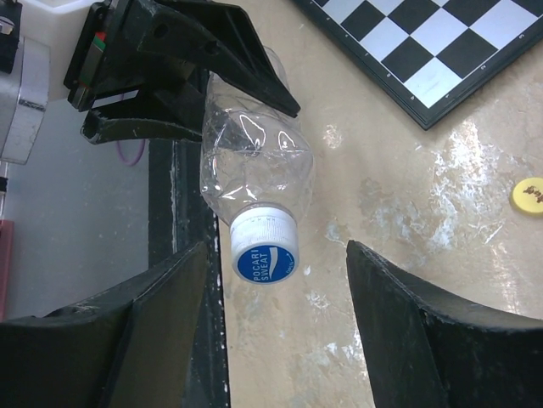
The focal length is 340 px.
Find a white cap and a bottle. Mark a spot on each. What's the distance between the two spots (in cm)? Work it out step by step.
White cap: at (263, 231), depth: about 13.9 cm
Bottle: at (257, 170), depth: about 17.1 cm
Offset across the image: about 2.9 cm
Depth offset = 17.1 - 13.9 = 3.2 cm
Distance = sqrt(offset across the image^2 + depth offset^2) = sqrt(2.9^2 + 3.2^2) = 4.3 cm
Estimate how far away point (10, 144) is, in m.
0.134
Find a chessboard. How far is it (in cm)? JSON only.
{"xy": [430, 51], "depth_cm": 30.7}
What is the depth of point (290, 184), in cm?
16.8
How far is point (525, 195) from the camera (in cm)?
26.0
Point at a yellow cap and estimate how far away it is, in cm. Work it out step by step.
Location: (527, 195)
Edges: (527, 178), (527, 212)
Size in pixels = 212 - 178 = 34 px
Real size: about 2.7 cm
Distance = focal length * real size / size in pixels = 340 * 2.7 / 34 = 27.0 cm
